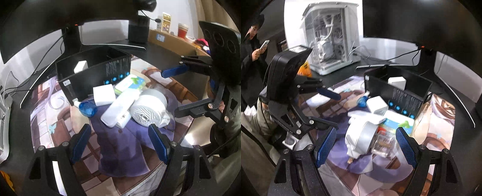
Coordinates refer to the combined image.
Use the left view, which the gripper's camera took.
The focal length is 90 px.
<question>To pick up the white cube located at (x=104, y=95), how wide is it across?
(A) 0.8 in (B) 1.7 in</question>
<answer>B</answer>
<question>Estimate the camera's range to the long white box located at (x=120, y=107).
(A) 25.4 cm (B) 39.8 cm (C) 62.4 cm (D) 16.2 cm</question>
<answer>D</answer>
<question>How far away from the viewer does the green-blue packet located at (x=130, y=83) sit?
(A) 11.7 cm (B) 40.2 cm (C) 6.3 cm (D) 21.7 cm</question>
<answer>D</answer>
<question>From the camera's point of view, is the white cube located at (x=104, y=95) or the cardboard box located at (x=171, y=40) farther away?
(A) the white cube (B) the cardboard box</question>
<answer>B</answer>
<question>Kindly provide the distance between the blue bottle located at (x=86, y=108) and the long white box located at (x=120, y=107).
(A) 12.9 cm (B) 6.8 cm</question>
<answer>B</answer>
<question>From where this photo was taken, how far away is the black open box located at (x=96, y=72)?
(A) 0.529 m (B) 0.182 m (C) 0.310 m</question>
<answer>B</answer>
